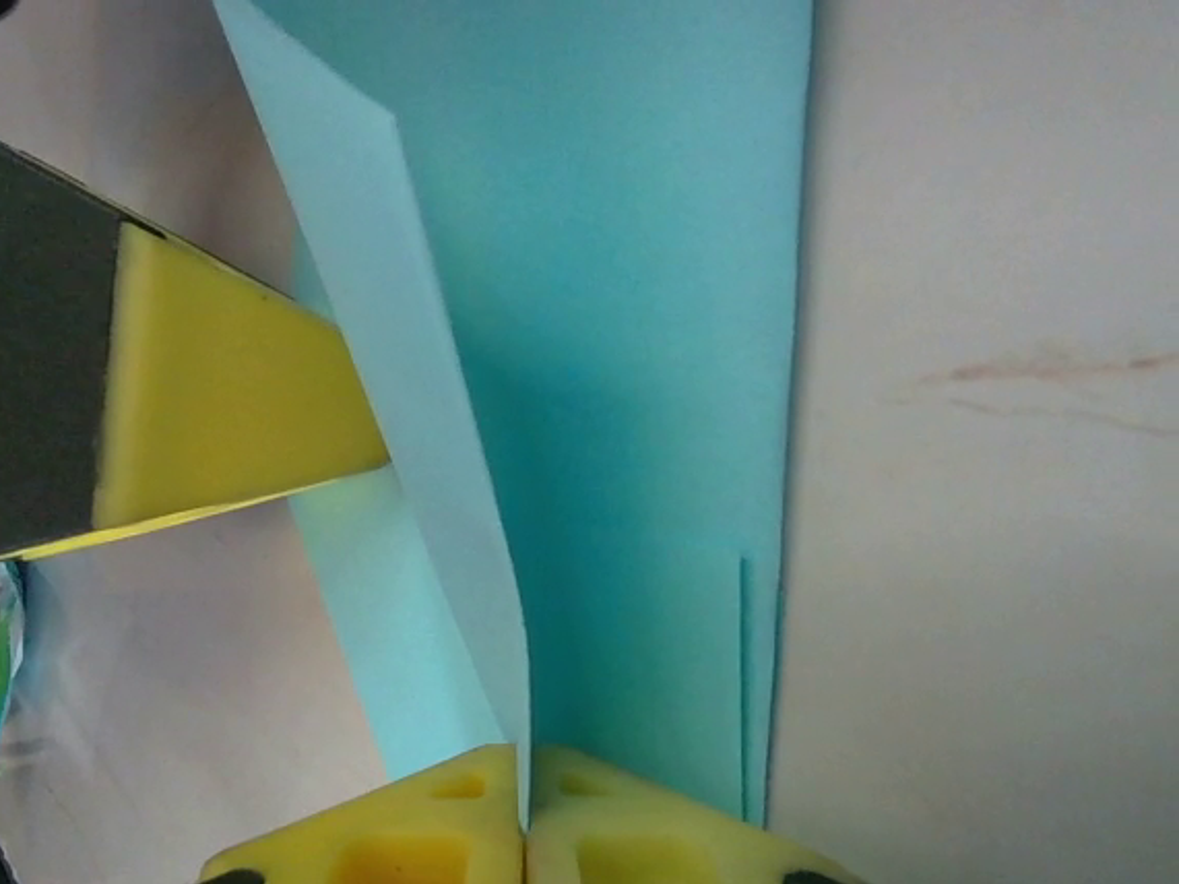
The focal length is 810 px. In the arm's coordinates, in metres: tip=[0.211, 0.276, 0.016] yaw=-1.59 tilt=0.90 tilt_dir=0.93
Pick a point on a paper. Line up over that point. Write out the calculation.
Paper: pixel (603, 149)
Spot straight below the gripper: (560, 774)
Error right in the picture ≈ 0.010 m
Error up in the picture ≈ 0.071 m
Picture right, in the arm's axes = (cos(yaw), sin(yaw)) = (cos(-1.59), sin(-1.59)) = (-0.019, -1.000)
Picture up, in the arm's axes = (-sin(yaw), cos(yaw)) = (1.000, -0.019)
Move = error right × picture right + error up × picture up = 0.010 × (-0.019, -1.000) + 0.071 × (1.000, -0.019) = (0.071, -0.011) m
New position = tip + move = (0.211, 0.276) + (0.071, -0.011) = (0.282, 0.265) m
Length of the move = √(0.071² + (-0.011)²) = 0.072 m
Lined up before moving (within 0.02 m)? 0.072 ≥ 0.02, so no
